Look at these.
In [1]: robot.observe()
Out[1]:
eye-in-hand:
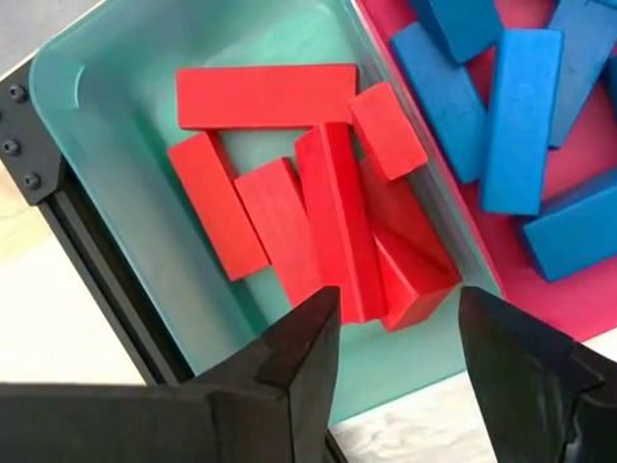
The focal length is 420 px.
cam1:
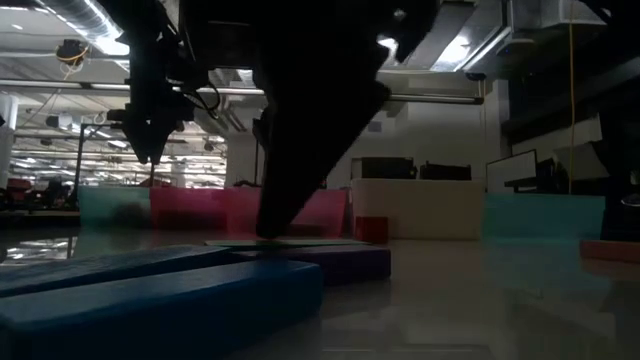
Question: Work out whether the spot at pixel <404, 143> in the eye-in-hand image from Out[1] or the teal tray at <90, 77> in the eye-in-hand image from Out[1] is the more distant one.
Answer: teal tray at <90, 77> in the eye-in-hand image from Out[1]

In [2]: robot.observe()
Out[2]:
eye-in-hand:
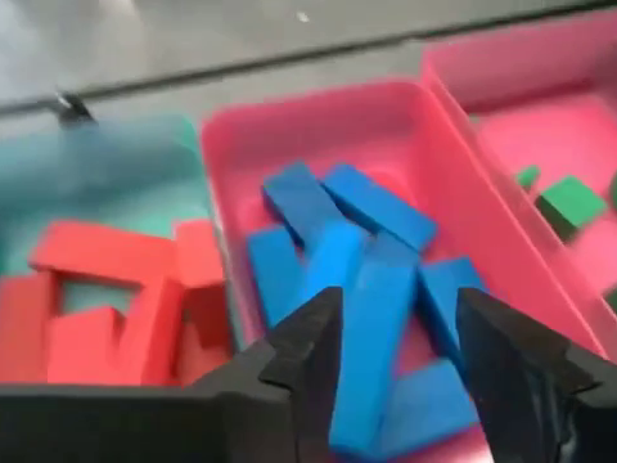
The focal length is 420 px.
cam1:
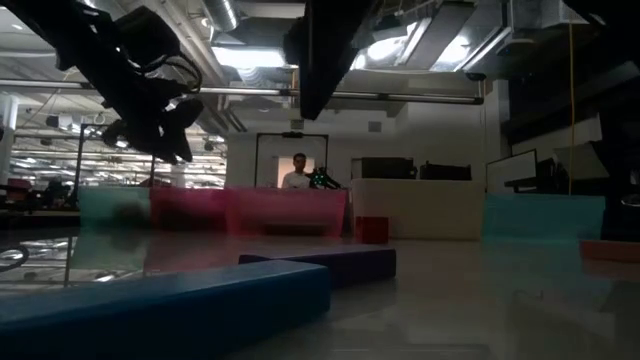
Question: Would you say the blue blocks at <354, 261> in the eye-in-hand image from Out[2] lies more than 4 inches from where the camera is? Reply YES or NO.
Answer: YES

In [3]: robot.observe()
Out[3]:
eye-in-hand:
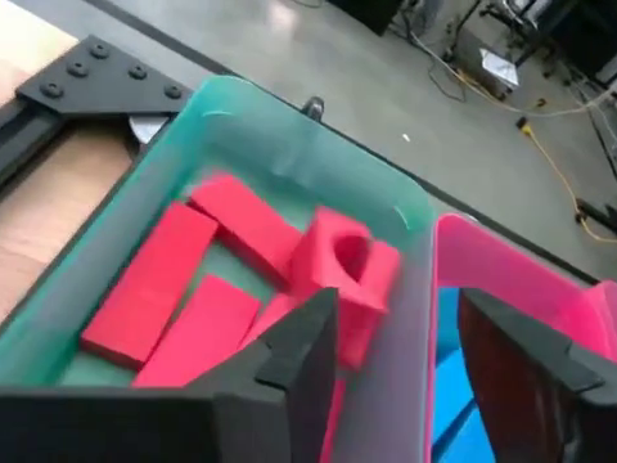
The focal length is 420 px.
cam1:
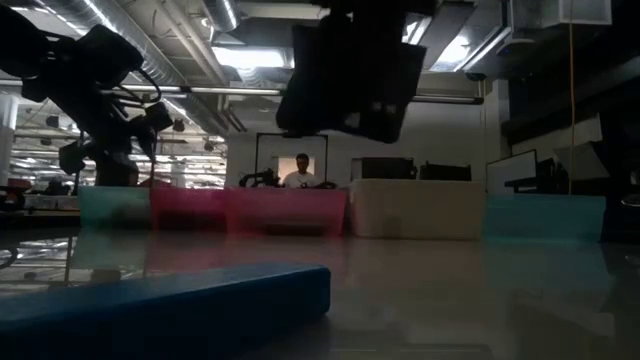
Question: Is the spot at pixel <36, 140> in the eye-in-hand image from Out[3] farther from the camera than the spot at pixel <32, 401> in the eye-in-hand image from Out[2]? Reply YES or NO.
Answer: YES

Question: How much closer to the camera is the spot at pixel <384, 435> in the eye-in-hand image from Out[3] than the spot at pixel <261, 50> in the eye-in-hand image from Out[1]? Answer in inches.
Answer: 2.5

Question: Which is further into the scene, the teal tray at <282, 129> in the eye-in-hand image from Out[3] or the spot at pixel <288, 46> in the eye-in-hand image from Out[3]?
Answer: spot at pixel <288, 46> in the eye-in-hand image from Out[3]

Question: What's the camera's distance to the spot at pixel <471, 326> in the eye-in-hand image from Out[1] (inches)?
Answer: 3.5

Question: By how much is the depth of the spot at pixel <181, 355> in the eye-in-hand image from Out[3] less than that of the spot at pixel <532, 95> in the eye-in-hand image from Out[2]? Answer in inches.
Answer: 5.1

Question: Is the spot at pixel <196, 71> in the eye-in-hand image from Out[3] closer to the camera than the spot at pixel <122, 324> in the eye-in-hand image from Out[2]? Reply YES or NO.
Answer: NO

